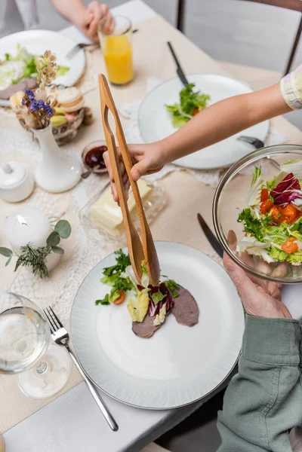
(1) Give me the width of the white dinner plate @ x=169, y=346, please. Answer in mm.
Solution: about 250 millimeters
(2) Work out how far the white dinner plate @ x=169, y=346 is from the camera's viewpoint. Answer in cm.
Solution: about 92.8 centimeters
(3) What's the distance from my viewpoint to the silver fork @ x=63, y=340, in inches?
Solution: about 36.2 inches
